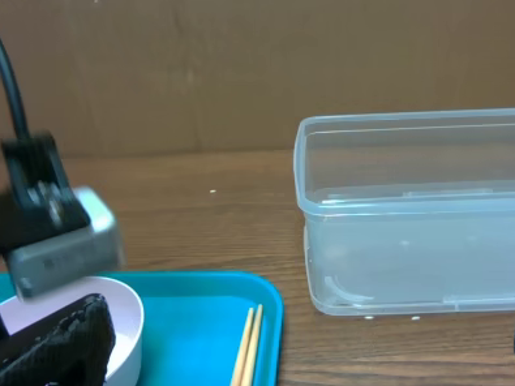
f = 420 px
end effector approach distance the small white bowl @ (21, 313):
6 inches
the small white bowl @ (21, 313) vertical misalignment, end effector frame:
Down 6 inches
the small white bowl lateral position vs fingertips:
Left 8 inches
